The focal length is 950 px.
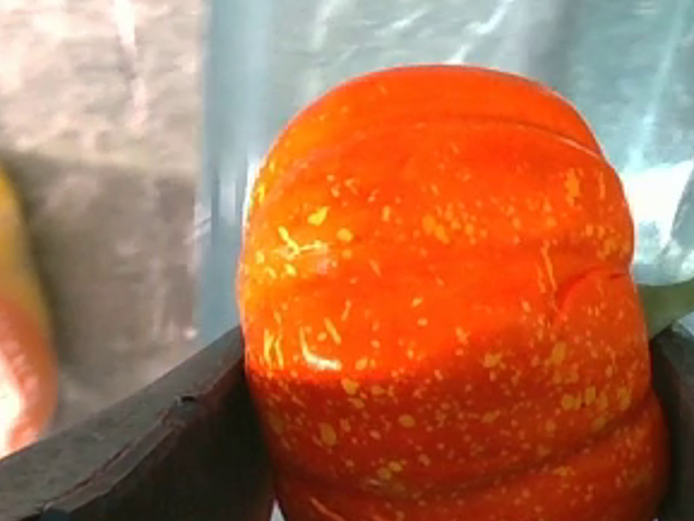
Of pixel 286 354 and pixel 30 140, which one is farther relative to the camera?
pixel 30 140

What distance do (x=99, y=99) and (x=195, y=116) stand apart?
53 millimetres

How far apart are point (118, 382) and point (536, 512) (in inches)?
12.89

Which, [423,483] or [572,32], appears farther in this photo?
[572,32]

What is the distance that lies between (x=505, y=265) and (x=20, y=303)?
317mm

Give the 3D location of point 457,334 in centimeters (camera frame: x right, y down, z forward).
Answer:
(1.3, 0.8, 10.6)

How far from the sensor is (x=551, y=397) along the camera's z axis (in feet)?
0.354

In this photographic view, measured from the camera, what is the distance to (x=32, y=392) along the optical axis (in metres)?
0.370

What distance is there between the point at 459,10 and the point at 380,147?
14.5cm

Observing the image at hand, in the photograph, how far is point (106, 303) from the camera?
0.405 m

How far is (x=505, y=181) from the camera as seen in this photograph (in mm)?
112

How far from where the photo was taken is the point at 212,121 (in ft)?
1.077

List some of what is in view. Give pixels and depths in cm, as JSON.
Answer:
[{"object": "red-orange toy pumpkin", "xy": [445, 346], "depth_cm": 10.6}]

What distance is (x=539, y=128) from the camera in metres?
0.119

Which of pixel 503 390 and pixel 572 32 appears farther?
pixel 572 32

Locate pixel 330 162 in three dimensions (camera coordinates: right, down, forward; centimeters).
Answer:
(-0.2, -1.2, 11.7)

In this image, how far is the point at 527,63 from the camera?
0.239 metres

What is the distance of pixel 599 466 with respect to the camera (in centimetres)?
11.2
